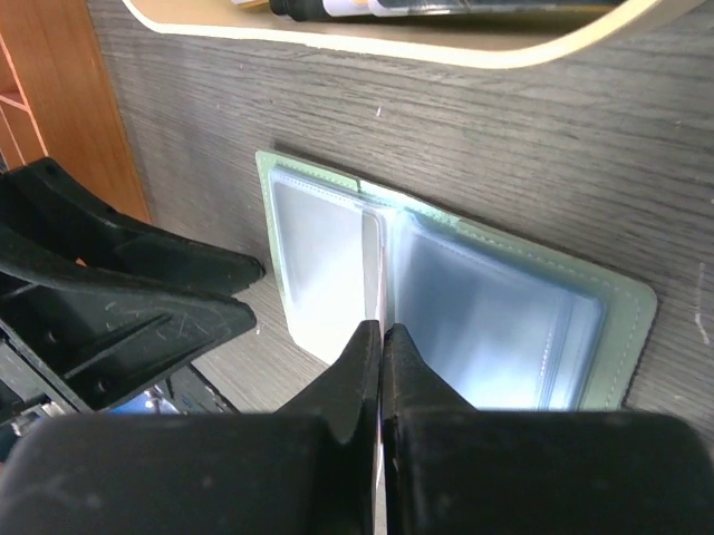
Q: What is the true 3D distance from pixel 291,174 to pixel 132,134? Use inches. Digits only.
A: 7.2
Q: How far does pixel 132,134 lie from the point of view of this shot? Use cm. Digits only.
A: 32.6
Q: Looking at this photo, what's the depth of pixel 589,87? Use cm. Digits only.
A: 10.5
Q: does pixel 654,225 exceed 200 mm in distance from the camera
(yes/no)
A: no
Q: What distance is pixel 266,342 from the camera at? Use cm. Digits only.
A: 29.9
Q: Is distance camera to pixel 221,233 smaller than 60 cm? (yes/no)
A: yes
